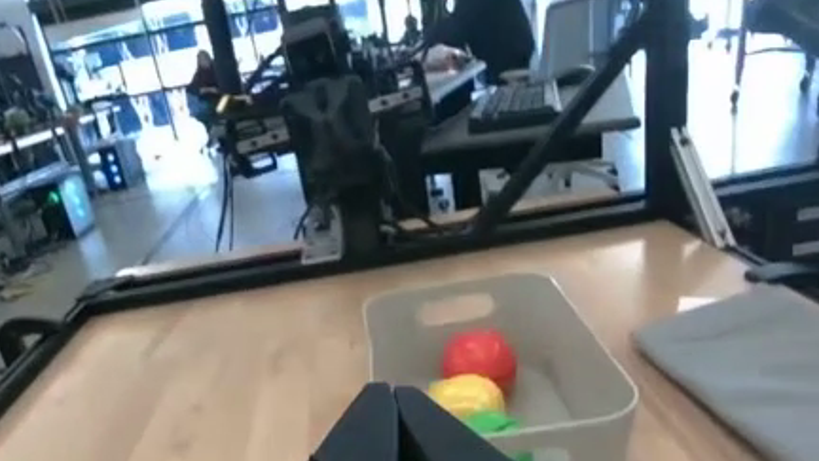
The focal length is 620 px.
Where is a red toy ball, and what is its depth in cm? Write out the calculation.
Position in the image: (478, 353)
Edge pixels: (447, 347), (516, 366)
Size in pixels = sqrt((516 - 447)**2 + (366 - 347)**2) = 72 px
True size ~ 5.1 cm
Depth = focal length * true size / size in pixels = 620 * 5.1 / 72 = 43.9 cm
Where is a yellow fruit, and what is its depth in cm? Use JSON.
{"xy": [465, 393], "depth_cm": 39.2}
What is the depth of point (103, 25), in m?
4.542
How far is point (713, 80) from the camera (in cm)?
345.0
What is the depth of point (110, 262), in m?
3.996
